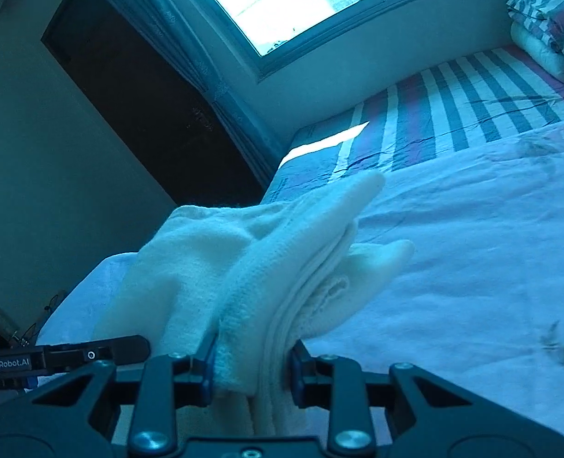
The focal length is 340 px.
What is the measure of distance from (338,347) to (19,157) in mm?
2468

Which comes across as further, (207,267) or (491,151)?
(491,151)

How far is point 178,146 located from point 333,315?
2.389 meters

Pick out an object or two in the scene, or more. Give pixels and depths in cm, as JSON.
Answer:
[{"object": "cream garment", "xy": [261, 265], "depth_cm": 12.6}, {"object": "dark doorway", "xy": [141, 86], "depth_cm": 204.6}]

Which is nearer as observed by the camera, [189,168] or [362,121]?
[362,121]

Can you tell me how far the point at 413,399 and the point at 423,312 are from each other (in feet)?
0.579

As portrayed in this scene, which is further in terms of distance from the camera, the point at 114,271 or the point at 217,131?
the point at 217,131

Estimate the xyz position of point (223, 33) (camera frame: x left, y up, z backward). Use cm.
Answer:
(30.9, 113.4, -174.1)

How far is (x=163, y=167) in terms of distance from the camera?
2499mm

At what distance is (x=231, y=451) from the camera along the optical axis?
0.052 meters

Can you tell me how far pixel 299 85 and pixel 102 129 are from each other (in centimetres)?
158.3

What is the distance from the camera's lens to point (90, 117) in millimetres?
2297

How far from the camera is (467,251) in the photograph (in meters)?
0.244

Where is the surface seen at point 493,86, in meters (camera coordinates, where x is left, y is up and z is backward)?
(-0.791, 0.544, -1.030)

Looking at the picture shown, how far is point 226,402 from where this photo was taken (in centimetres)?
11.4

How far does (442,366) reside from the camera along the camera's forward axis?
0.188m

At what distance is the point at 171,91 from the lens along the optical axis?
6.624ft

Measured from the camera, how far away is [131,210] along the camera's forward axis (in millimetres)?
2448
